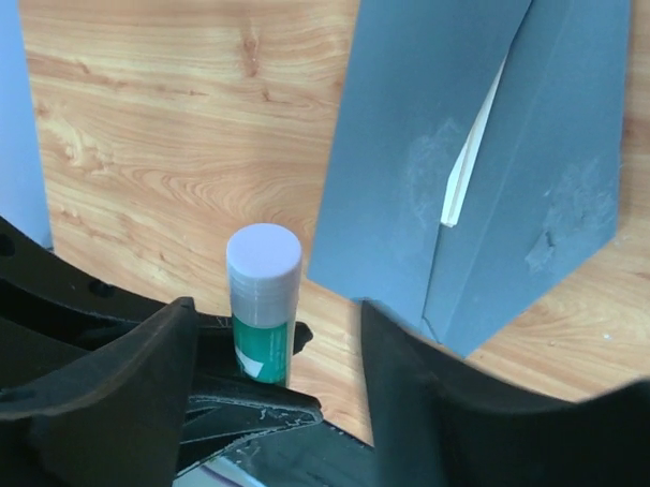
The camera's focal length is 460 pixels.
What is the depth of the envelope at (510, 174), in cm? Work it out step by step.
Physical size ≈ 16.4 cm
Edge pixels: (328, 163), (618, 182)
Size in the image = √((618 − 328)² + (182 − 163)²) = 291 px
Distance from the camera = focal length × physical size / size in the image = 460 × 16.4 / 291 = 25.9 cm
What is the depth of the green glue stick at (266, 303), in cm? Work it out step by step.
Physical size ≈ 1.9 cm
Edge pixels: (231, 301), (296, 306)
Size in the image = √((296 − 231)² + (306 − 301)²) = 65 px
Distance from the camera = focal length × physical size / size in the image = 460 × 1.9 / 65 = 13.4 cm
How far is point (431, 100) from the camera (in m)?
0.263
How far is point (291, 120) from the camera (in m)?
0.327
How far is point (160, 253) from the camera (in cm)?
46.9
